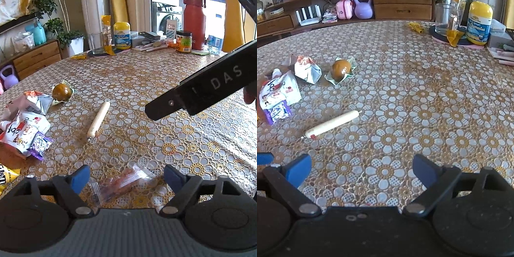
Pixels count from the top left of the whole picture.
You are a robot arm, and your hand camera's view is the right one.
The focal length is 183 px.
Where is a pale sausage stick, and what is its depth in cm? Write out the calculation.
Pixel: (333, 124)
Endpoints: (304, 136), (359, 112)
Span in the image = √((359 - 304)² + (136 - 112)²) = 60 px
Physical span ≈ 8.2 cm
Depth = focal length × physical span / span in the image = 183 × 8.2 / 60 = 25.0 cm
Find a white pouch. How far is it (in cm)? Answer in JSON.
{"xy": [279, 92], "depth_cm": 27.6}
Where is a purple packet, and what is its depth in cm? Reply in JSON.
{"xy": [279, 113], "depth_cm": 27.3}
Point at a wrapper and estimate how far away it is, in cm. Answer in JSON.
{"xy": [341, 68], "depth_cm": 30.9}
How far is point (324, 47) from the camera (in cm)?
44.5
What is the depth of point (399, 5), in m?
1.320
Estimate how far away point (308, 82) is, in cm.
32.1
